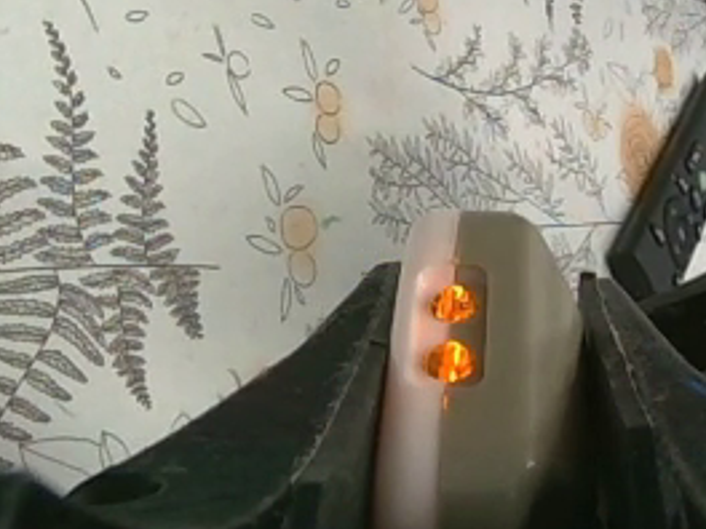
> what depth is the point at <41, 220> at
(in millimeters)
206
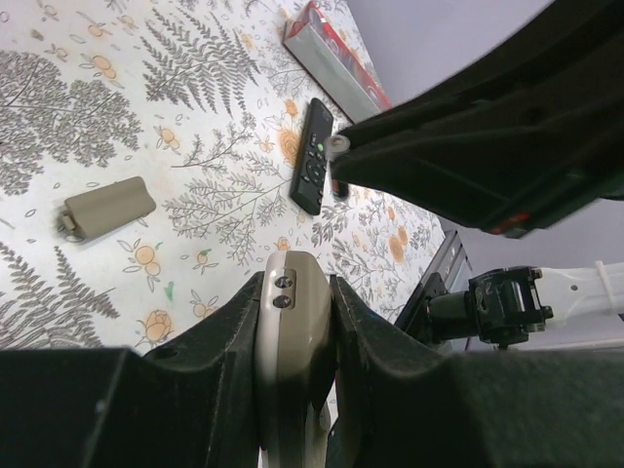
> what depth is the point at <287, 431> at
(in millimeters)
100
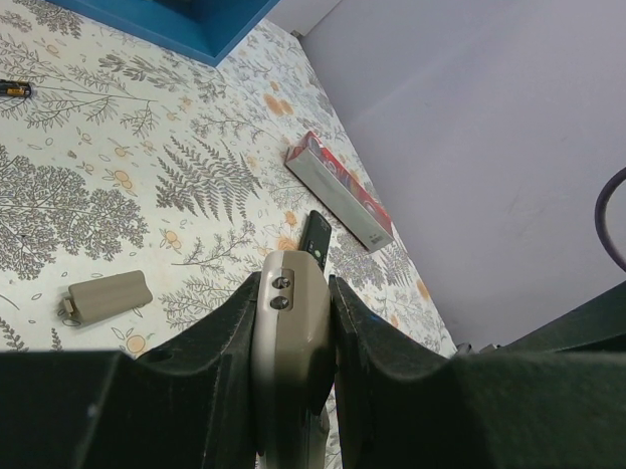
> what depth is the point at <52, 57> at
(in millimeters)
302
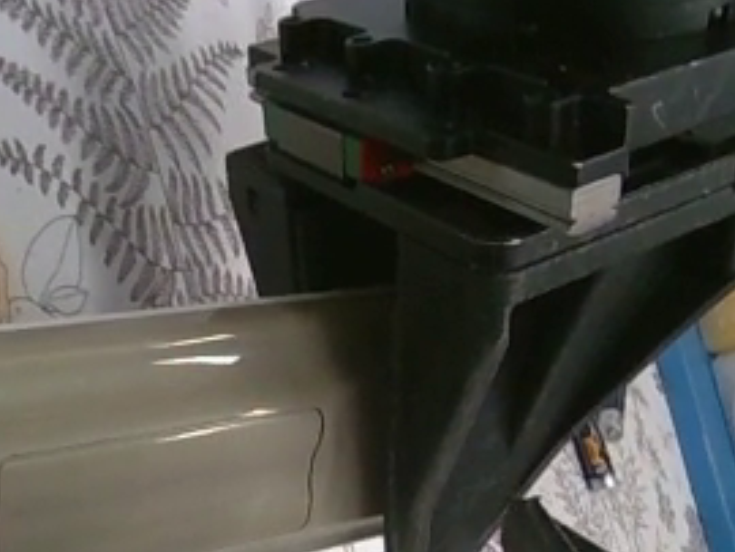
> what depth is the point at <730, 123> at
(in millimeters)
181
